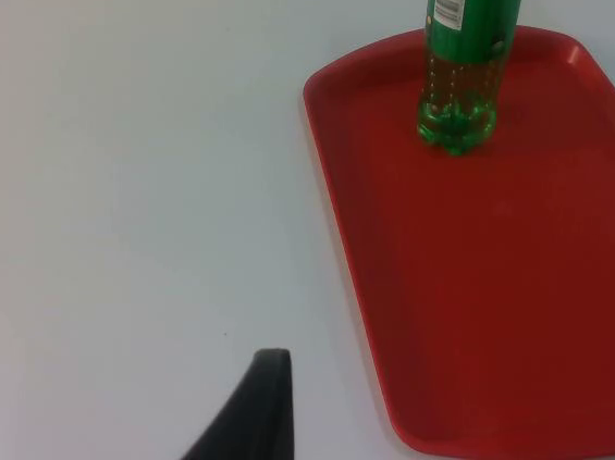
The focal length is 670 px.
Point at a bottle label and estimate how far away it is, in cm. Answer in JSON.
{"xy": [472, 19], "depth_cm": 43.6}
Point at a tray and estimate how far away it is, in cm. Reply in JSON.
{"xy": [502, 259], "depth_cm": 47.2}
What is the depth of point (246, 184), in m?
0.53
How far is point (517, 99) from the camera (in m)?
0.58
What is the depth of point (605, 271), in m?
0.46
